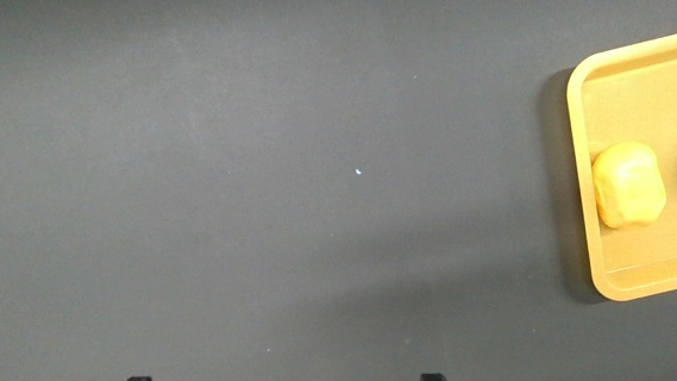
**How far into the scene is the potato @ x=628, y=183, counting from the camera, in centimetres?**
~45.2 cm

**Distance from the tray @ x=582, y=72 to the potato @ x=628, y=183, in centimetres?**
~12.0 cm

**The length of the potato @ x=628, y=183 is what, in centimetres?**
~8.5 cm

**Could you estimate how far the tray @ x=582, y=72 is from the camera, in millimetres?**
~453 mm

